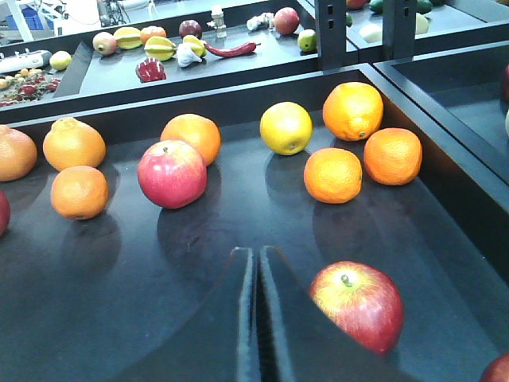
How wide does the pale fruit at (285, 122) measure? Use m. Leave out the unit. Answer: 0.08
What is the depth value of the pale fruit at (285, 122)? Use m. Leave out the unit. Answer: 0.60
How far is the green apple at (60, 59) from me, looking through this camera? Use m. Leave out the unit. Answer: 1.30
